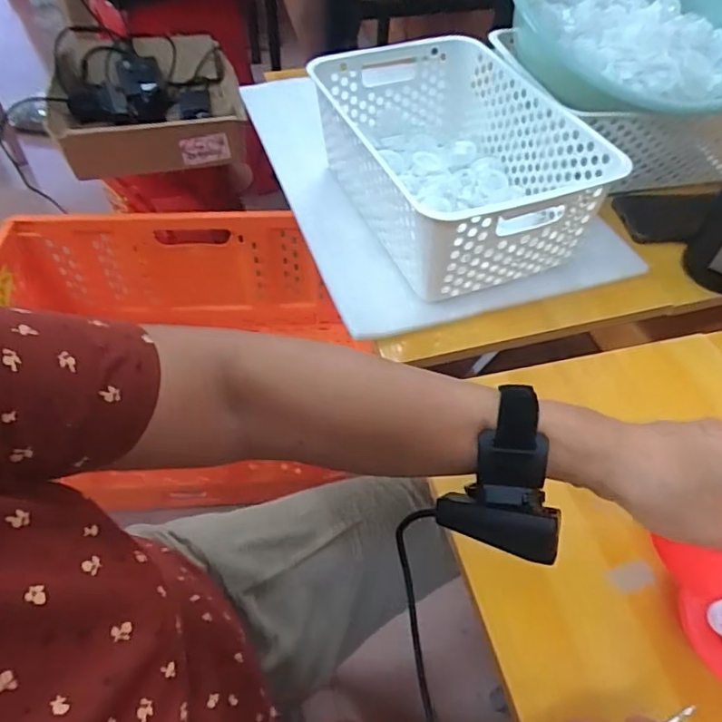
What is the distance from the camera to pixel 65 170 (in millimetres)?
1475

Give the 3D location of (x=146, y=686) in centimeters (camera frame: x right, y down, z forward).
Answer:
(-9.0, 13.6, 24.0)

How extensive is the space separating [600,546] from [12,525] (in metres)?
0.36

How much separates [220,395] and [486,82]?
1.729 ft

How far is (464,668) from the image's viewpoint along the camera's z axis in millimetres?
782

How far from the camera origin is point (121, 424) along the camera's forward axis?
0.26 m

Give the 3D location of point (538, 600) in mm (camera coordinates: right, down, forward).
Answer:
(121, 163, 392)

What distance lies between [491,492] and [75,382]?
22.2 cm

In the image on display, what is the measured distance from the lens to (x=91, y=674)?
0.734 feet

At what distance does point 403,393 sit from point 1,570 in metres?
0.19

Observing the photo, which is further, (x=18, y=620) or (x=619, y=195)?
(x=619, y=195)

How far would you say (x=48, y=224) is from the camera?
916 mm

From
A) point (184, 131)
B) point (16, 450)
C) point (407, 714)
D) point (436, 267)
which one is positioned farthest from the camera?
point (184, 131)

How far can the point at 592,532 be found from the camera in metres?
0.42

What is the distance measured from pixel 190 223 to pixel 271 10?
77.9cm

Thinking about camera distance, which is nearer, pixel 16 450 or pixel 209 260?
pixel 16 450

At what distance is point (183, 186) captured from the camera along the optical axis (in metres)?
1.00

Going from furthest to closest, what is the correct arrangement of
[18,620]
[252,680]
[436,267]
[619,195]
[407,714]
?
[407,714]
[619,195]
[436,267]
[252,680]
[18,620]

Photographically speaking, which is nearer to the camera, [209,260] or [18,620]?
[18,620]

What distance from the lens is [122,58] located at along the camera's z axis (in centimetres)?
97.4

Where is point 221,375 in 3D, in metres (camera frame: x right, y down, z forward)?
(-0.073, 0.008, 0.302)

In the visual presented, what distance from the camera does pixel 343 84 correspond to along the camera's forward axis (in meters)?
0.64

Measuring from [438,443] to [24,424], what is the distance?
0.640 ft
